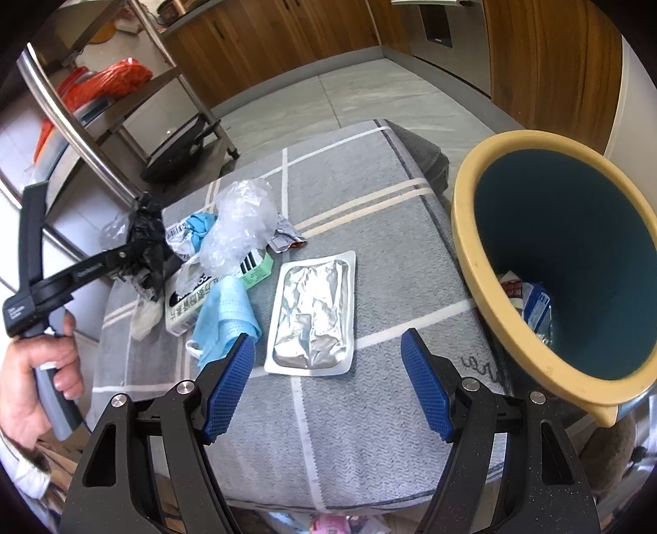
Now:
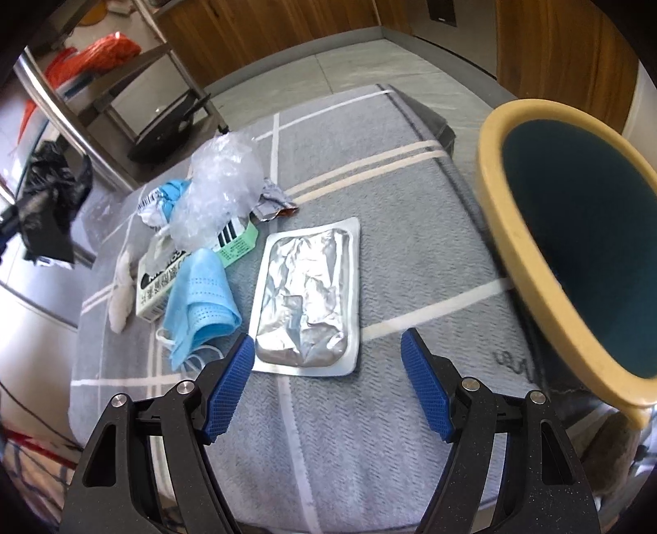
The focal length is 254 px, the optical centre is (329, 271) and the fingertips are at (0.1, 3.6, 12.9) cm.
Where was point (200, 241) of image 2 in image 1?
[225, 269]
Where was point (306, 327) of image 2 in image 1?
[314, 338]
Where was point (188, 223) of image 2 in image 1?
[216, 255]
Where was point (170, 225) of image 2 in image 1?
[199, 255]
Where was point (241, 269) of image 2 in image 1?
[260, 292]
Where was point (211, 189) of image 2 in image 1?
[235, 227]
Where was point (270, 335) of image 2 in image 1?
[285, 345]
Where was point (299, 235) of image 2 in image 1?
[307, 265]
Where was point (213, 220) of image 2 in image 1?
[236, 252]
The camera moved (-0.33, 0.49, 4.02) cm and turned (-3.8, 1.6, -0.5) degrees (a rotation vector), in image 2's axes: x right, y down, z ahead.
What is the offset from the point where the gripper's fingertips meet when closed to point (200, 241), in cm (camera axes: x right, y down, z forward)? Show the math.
Match in image 1: (225, 269)
Lens distortion: too large to triangulate
Depth ≈ 15.6 cm
Right of the camera ≈ -8.8 cm
Down from the camera ≈ -2.0 cm
From the fingertips = (right, down, depth) - fingertips = (-8.8, -2.0, 15.6) - (0.1, 3.6, 12.9) = (-8.9, -5.6, 2.7) cm
Would closing now pinch that exact spot? no
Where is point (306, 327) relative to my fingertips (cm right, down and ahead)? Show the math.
Match in image 1: (314, 338)
Lens distortion: small
Corrected for the turn = (314, 338) rotated by (3.8, -1.6, 0.5) degrees = (307, 320)
Parallax in y = 320 - 327 = -7 px, too small to triangulate
Depth ≈ 13.0 cm
Right of the camera = (x - centre x) · depth / focal length = (306 - 329) · 13.0 / 254 = -1.2 cm
Down from the camera = (y - centre y) · depth / focal length = (327 - 271) · 13.0 / 254 = 2.9 cm
From the fingertips = (right, down, depth) - fingertips = (-1.2, 2.9, 13.0) - (0.1, 3.6, 12.9) = (-1.3, -0.7, 0.1) cm
Would closing now pinch that exact spot? yes
